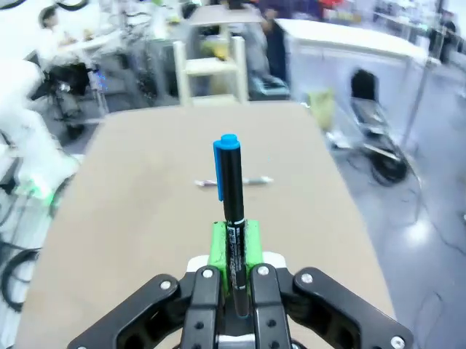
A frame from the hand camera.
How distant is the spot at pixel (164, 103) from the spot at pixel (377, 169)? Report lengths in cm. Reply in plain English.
The spot at pixel (377, 169) and the spot at pixel (164, 103) are 206.1 cm apart.
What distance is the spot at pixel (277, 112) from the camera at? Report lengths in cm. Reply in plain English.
Relative to the camera, the spot at pixel (277, 112) sits at a depth of 70.0 cm.
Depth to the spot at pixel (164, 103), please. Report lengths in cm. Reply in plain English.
From the viewpoint of this photo, the spot at pixel (164, 103) is 252.8 cm away.
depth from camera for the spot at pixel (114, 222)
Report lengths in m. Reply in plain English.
Relative to the camera, the spot at pixel (114, 222) sits at a depth of 0.440 m.
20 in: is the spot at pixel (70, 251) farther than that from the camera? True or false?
false
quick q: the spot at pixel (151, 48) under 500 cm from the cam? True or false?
true
